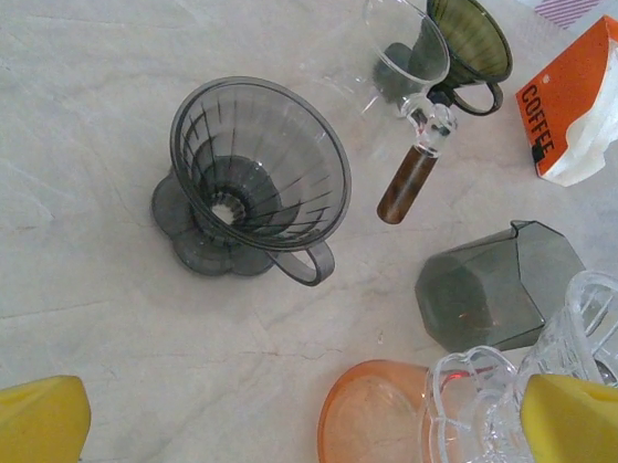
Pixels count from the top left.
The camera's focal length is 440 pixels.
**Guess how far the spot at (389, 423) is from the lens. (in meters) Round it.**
around 0.31m

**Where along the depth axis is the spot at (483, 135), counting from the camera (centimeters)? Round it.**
around 50cm

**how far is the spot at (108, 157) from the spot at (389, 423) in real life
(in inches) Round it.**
around 10in

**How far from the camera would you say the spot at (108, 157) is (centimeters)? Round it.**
around 28cm

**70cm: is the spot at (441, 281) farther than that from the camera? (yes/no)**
no

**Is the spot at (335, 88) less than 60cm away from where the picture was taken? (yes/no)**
yes

